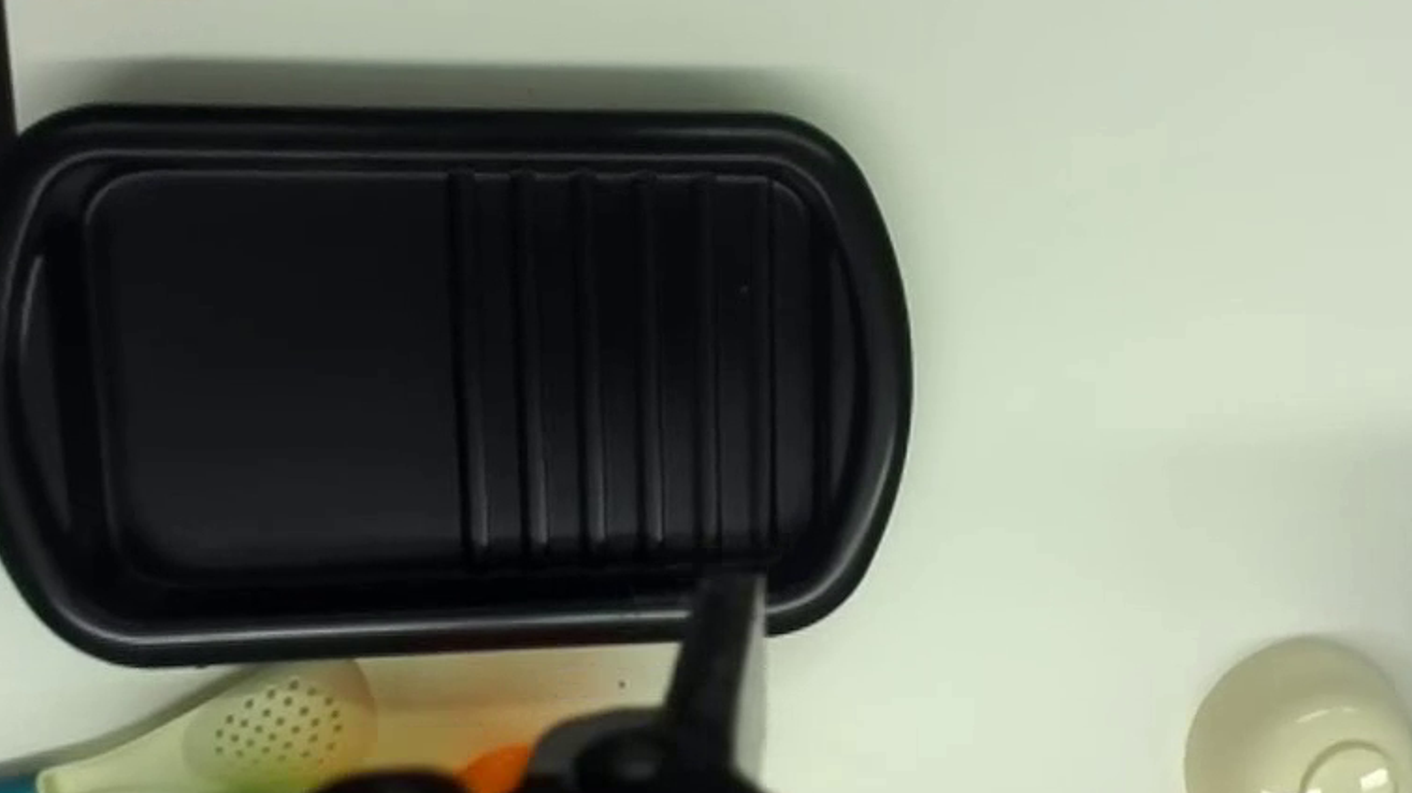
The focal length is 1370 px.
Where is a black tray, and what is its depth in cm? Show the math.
Pixel: (275, 369)
Edges: (431, 111), (431, 651)
Apparent span = 651 - 111 = 540 px
Real span ≈ 15.4 cm
Distance = focal length * real span / apparent span = 1370 * 15.4 / 540 = 39.1 cm
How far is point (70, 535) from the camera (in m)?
0.377
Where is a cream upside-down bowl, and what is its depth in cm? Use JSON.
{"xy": [1306, 750], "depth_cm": 44.4}
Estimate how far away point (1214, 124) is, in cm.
43.5
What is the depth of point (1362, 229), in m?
0.448
